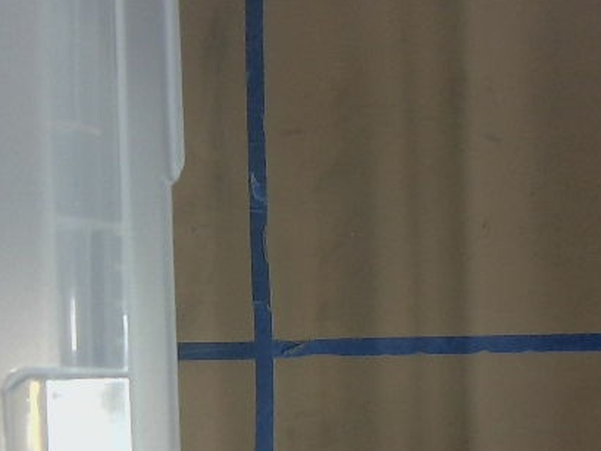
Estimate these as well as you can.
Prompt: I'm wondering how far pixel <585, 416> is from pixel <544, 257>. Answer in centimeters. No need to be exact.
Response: My estimate is 9 cm.

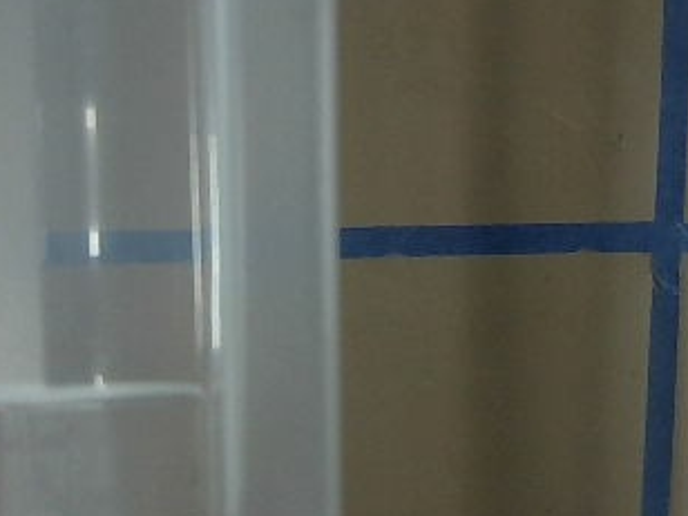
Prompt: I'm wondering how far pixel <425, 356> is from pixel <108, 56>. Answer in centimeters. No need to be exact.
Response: My estimate is 13 cm.

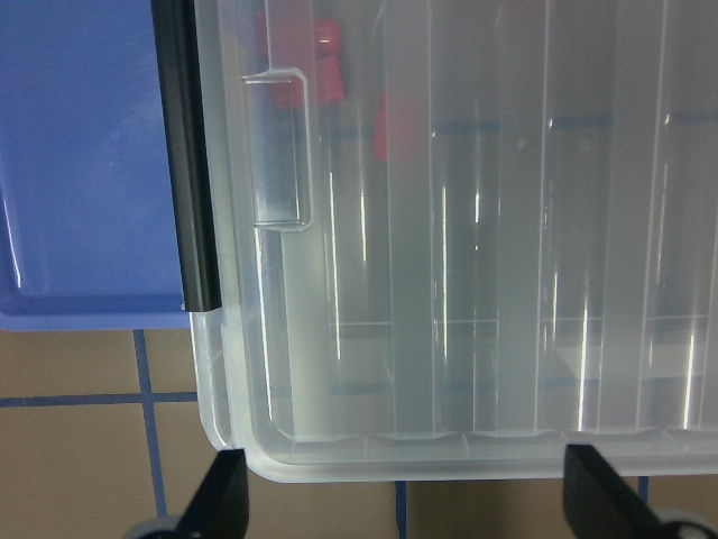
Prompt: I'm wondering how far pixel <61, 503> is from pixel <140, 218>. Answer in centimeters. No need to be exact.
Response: My estimate is 31 cm.

